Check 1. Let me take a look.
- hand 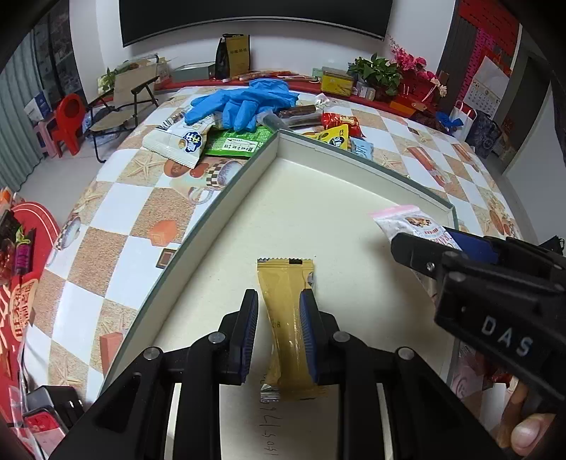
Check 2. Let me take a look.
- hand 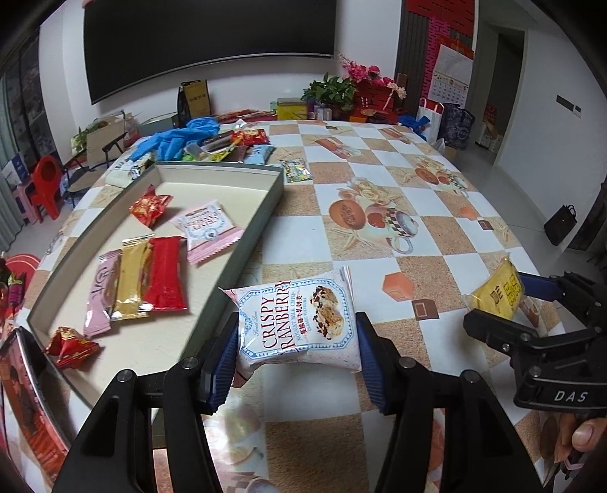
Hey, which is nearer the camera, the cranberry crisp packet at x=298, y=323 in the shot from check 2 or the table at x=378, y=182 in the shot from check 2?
The cranberry crisp packet.

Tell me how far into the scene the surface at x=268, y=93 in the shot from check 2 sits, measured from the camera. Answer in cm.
128.1 cm.

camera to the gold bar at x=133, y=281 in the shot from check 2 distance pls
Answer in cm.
16.3 cm.

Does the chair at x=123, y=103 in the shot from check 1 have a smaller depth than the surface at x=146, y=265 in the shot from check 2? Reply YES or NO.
NO.

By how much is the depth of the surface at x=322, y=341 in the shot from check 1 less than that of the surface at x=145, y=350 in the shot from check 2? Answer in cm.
6.5 cm.

